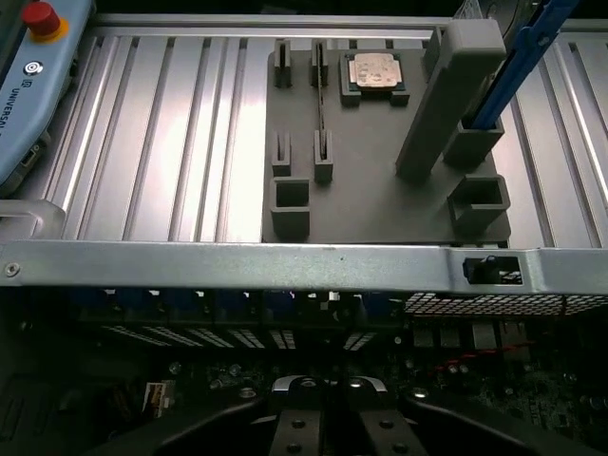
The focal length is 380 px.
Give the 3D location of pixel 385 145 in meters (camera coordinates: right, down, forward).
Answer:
(0.079, -0.083, 0.358)

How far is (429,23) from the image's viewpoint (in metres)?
0.431

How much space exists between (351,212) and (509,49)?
0.540ft

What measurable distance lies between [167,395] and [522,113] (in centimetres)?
40.8

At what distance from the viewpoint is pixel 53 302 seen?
0.513 feet

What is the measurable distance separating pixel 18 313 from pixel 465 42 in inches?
10.05

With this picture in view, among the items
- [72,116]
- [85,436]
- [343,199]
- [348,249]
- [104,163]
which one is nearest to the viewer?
[348,249]

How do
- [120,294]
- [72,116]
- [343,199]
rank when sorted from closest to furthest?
1. [120,294]
2. [343,199]
3. [72,116]

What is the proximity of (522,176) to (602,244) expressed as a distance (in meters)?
0.087

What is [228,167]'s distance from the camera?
0.356 meters

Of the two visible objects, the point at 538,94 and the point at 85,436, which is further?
the point at 538,94

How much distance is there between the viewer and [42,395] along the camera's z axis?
0.155 meters

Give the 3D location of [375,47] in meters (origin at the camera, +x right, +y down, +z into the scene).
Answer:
(0.082, -0.210, 0.421)

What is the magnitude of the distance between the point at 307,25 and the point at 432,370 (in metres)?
0.392

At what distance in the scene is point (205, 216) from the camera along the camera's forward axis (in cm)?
33.5

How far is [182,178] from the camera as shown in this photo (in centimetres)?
35.1

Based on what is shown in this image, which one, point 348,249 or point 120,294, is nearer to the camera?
point 348,249

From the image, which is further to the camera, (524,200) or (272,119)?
(272,119)

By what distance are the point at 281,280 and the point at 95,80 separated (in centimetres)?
39.8

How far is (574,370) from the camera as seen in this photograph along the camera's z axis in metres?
0.257

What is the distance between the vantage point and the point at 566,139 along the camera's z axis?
1.190 ft

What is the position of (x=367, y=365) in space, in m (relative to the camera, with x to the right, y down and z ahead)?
(0.044, 0.092, 0.259)

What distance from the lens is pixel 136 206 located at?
1.111ft
